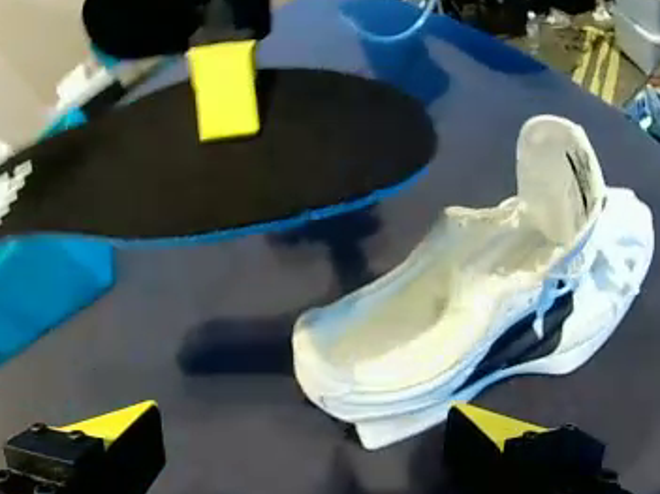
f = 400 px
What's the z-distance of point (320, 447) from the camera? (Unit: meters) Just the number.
0.274

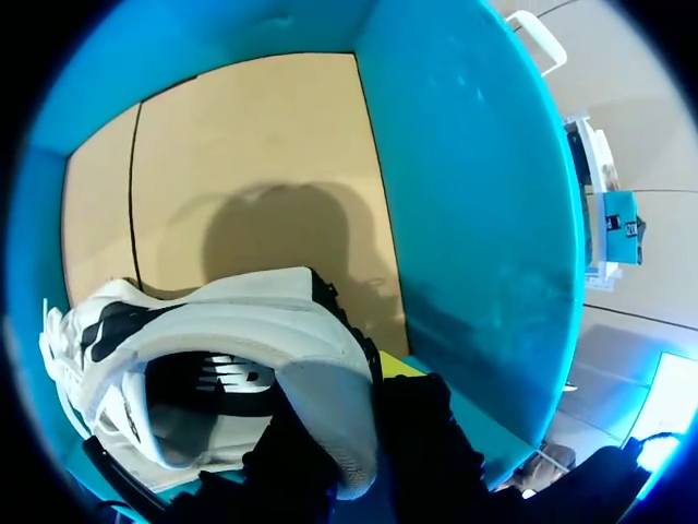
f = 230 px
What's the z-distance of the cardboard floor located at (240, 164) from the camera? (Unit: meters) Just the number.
0.134

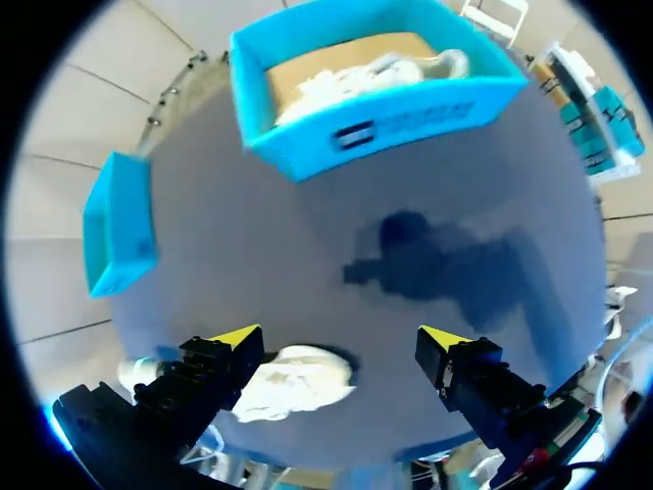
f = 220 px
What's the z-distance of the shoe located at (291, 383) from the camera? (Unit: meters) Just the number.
0.244

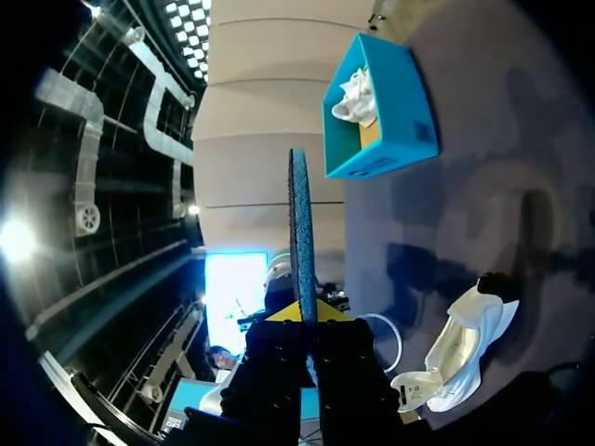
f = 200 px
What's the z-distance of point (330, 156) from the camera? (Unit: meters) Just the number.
0.627

